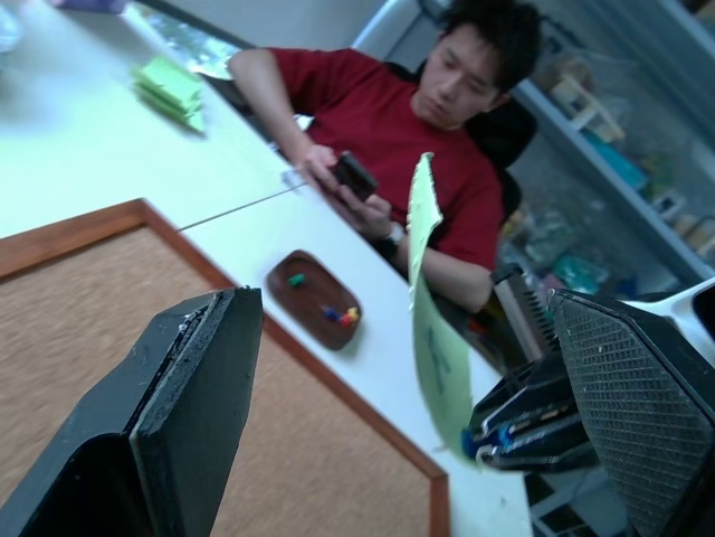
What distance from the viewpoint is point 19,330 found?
18.4cm

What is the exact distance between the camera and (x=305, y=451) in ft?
0.828

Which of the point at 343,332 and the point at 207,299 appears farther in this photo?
the point at 343,332

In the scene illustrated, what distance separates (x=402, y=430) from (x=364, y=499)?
3.32 inches

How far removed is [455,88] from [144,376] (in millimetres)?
925

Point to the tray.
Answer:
(315, 299)

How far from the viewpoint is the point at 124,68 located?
0.480 metres

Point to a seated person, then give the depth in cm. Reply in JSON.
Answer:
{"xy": [391, 122], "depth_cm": 93.7}

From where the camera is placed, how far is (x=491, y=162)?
3.424 ft

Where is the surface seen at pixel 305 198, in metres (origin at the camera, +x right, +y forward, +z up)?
(-0.069, 0.588, 0.097)

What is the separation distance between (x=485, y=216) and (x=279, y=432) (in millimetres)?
801

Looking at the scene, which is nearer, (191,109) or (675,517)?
(675,517)

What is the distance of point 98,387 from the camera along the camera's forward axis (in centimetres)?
6.3

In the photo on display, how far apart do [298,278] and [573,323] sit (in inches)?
12.60

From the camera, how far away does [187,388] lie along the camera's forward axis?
6.3cm

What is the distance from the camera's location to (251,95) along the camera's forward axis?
778mm

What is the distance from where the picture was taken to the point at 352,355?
366mm

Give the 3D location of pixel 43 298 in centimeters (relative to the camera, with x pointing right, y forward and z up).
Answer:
(-14.6, 20.1, -1.2)

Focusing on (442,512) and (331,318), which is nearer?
(442,512)
